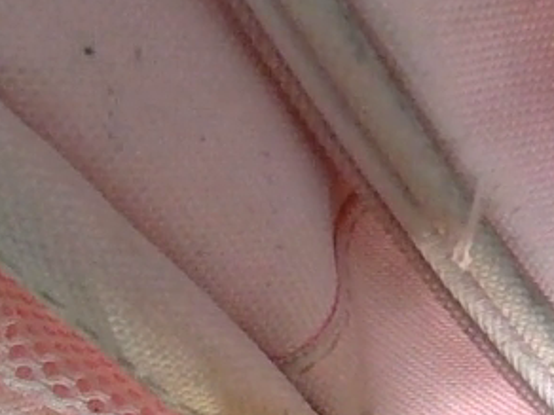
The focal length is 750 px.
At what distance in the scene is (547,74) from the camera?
0.088 m

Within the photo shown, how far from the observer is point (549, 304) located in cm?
9.6

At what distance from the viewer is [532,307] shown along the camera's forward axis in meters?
0.096

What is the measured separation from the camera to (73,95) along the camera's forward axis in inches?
3.23

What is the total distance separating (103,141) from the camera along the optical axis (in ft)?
0.273
